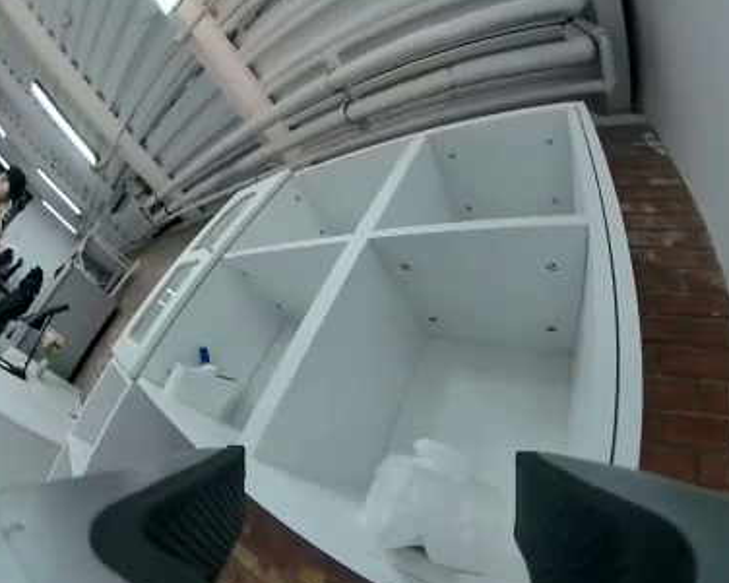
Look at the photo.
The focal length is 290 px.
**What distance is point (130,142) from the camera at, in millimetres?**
2438 mm or so.

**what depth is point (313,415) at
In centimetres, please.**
Roughly 30.1 cm from the viewpoint.

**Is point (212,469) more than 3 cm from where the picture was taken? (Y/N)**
Y

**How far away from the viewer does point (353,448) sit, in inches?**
That's 14.0 in.

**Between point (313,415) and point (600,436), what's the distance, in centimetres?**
approx 26.4 cm

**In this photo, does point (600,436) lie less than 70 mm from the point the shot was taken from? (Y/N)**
N

